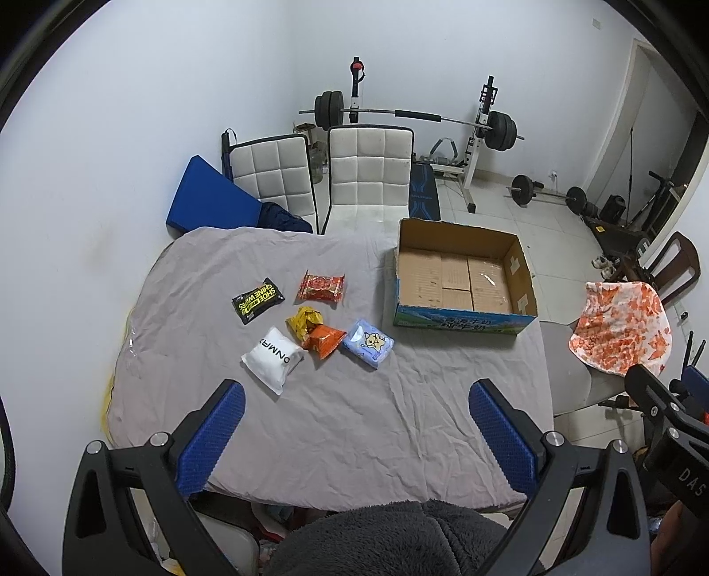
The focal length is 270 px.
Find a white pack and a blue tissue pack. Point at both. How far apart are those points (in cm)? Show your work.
White pack: pixel (277, 355), depth ≈ 51.4 cm
Blue tissue pack: pixel (368, 343), depth ≈ 55.7 cm
Offset in the image plane ≈ 18.1 cm
Depth offset = 55.7 − 51.4 = 4.3 cm
Distance = √(offset in the image plane² + depth offset²) = √(18.1² + 4.3²) = 18.6 cm
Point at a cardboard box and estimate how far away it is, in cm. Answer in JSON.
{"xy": [459, 277], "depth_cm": 67.3}
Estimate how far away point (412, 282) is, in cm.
66.5
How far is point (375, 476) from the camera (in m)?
0.43
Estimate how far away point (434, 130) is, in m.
1.83
